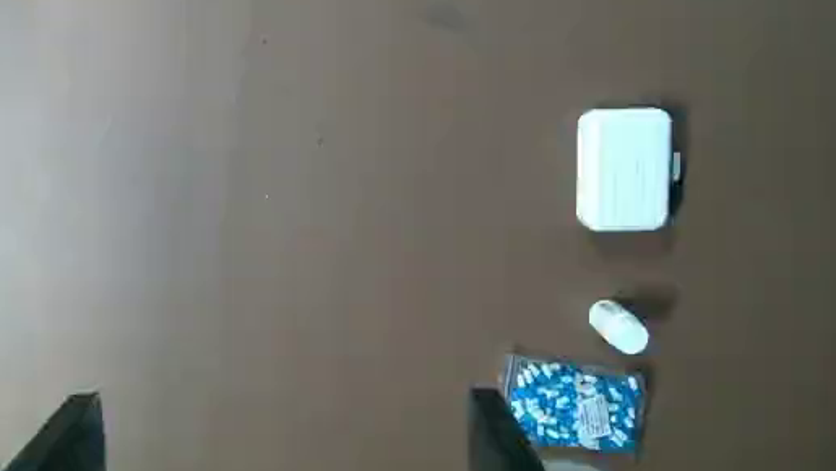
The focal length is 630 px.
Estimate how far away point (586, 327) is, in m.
0.599
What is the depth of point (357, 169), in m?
0.583
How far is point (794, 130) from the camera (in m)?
0.572
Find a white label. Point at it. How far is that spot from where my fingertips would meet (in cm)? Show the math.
Where the fingertips would meet: at (290, 396), depth ≈ 15.6 cm
White label: at (591, 421), depth ≈ 59.9 cm
Forward = object depth − fingertip depth = 59.9 − 15.6 = 44.3 cm
Right of the fingertips ≈ 26.4 cm
Down from the fingertips ≈ 18.0 cm
Total distance = √(forward² + right² + down²) = √(44.3² + 26.4² + 18.0²) = 54.6 cm
